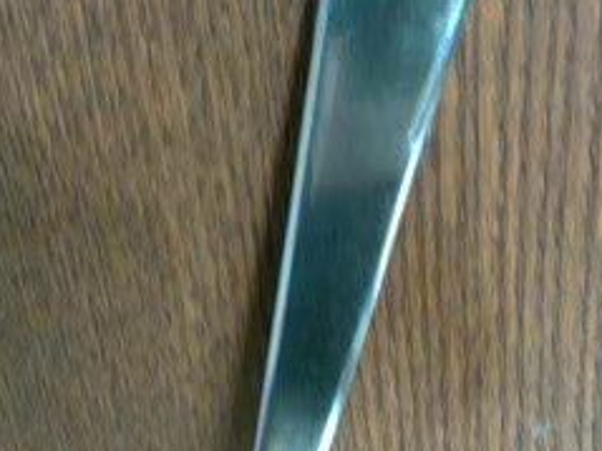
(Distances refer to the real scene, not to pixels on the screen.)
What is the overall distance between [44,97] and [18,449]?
0.051m

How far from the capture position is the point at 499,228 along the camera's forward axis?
98 mm

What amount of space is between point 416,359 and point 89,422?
0.046m

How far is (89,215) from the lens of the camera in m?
0.101

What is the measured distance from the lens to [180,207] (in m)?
0.100

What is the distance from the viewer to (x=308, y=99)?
0.310ft

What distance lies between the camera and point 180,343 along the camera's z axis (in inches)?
4.20

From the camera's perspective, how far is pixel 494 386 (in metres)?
0.106

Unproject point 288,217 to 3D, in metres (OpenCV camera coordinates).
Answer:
(-0.001, -0.001, 0.099)

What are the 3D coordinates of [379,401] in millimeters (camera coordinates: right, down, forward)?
(10, 23, 108)

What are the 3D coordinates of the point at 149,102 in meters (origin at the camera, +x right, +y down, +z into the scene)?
(-0.017, -0.014, 0.096)

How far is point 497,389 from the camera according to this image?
0.106m

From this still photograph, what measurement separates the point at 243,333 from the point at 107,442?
27 millimetres

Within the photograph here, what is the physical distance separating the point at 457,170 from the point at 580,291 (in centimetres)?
2.2

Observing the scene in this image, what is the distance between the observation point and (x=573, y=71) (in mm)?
91

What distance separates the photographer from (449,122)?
9.4cm

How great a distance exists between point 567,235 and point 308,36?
3.9 cm

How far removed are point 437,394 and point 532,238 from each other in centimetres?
2.4
